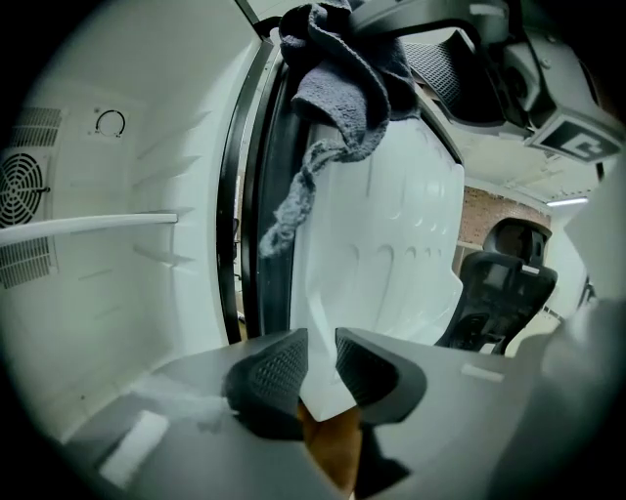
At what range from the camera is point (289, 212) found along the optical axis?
0.348 ft

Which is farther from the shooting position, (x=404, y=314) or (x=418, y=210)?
(x=404, y=314)

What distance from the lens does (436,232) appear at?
22.5 centimetres

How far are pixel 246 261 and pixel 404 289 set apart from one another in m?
0.221

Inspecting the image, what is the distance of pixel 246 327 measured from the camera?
120mm

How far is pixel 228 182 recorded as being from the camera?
0.329 feet

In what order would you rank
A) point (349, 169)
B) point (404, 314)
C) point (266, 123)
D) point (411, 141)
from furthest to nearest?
point (404, 314), point (411, 141), point (349, 169), point (266, 123)

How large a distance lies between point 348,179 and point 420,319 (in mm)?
320

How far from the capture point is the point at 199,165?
0.084m

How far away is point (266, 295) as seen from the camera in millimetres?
101

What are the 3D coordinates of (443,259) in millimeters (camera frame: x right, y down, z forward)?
(268, 13, 264)

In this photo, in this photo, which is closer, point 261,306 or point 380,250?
point 261,306

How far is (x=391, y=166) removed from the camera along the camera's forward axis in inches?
5.60

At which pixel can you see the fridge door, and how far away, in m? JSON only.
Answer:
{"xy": [392, 226], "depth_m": 0.162}

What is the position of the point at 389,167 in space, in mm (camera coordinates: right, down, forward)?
(78, -96, 141)

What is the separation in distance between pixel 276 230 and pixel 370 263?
105mm

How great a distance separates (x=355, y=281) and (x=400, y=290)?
0.101 meters

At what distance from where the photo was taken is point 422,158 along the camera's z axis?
0.167 m
